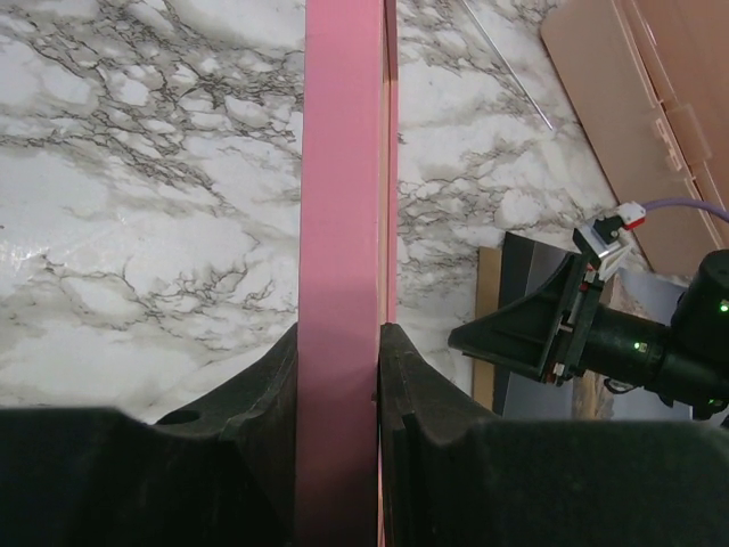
Depth estimate for point (76, 382), please. (Unit: cm)
Looks like 32.6 centimetres.
Depth estimate for point (450, 81), please. (Unit: cm)
Looks like 50.8 centimetres.
Depth estimate for point (489, 303), please. (Unit: cm)
Looks like 50.5 centimetres.
Depth estimate for point (19, 39), please. (Unit: cm)
Looks like 32.4 centimetres.
Depth estimate for point (615, 83), please. (Unit: cm)
Looks like 52.9 centimetres.
